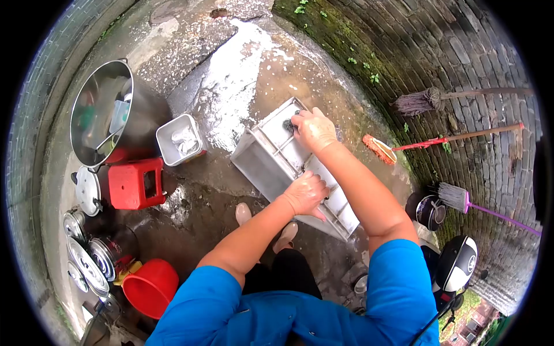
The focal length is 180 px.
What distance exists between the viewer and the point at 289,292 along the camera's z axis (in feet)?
1.650

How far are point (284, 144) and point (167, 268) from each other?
120.5 centimetres

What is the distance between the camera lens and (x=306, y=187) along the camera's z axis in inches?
16.63

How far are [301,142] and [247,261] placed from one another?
11.09 inches

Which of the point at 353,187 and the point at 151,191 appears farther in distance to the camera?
the point at 151,191

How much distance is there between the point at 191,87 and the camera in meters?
0.927

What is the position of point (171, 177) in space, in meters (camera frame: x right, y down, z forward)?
(-0.666, -0.024, 0.973)

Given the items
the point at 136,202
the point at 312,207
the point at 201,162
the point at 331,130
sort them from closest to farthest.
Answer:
1. the point at 331,130
2. the point at 312,207
3. the point at 136,202
4. the point at 201,162

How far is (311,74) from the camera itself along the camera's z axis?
1069 millimetres

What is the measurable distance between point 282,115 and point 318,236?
1.012 metres

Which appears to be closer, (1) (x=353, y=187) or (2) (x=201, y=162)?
(1) (x=353, y=187)

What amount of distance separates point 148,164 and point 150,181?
25.8 cm

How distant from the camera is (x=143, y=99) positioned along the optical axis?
2.183ft

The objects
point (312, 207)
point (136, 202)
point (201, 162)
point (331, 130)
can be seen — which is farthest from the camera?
point (201, 162)

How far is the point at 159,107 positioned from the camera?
2.567ft

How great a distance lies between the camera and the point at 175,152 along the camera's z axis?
943 millimetres

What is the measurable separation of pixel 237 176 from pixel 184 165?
34.7 cm

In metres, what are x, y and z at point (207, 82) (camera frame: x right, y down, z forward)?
(-0.460, -0.638, 0.961)

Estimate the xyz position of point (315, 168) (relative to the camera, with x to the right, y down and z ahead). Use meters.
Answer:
(0.101, -0.034, 0.481)

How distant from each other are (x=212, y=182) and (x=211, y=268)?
0.842 metres

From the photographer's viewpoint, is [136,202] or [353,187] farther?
[136,202]

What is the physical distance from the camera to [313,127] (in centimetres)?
36.3

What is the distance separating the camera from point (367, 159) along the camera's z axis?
4.092 feet
